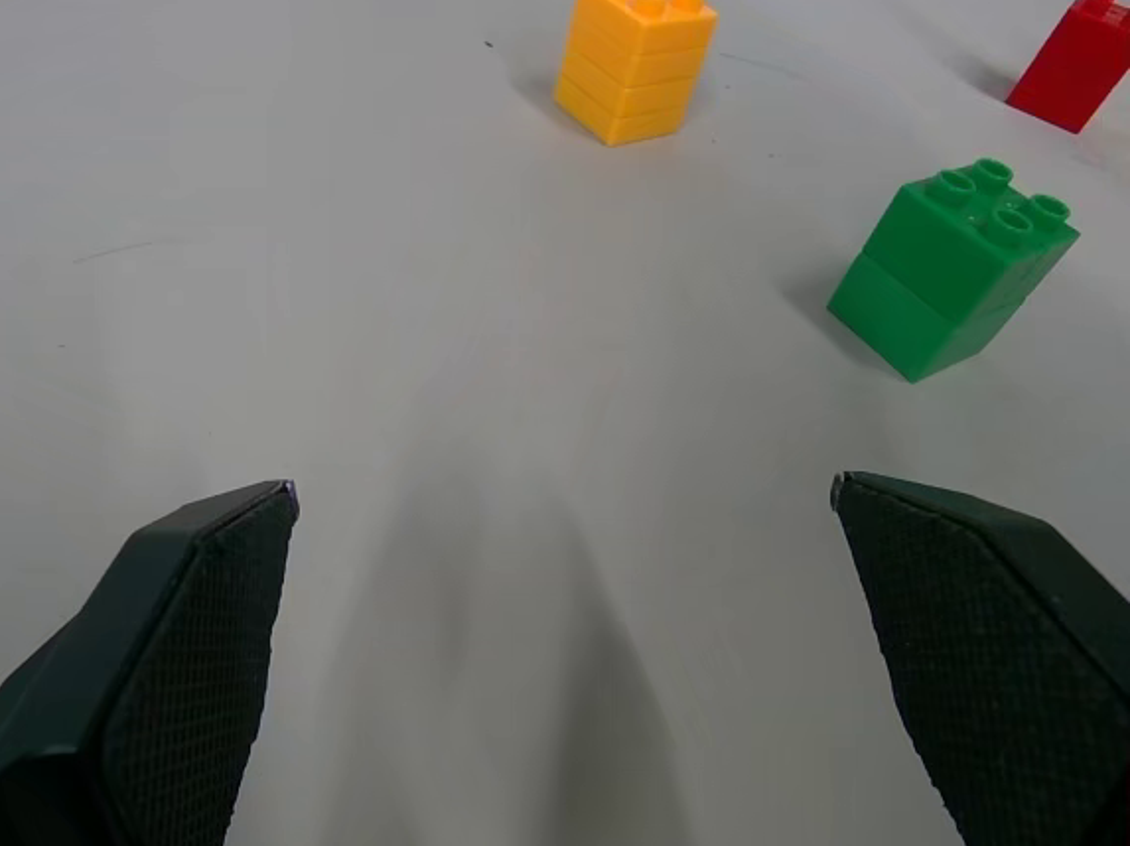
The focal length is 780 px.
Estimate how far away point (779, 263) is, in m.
0.220
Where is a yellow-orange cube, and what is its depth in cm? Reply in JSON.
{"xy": [634, 64], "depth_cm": 22.0}
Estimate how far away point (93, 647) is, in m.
0.061
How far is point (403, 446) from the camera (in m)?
0.155
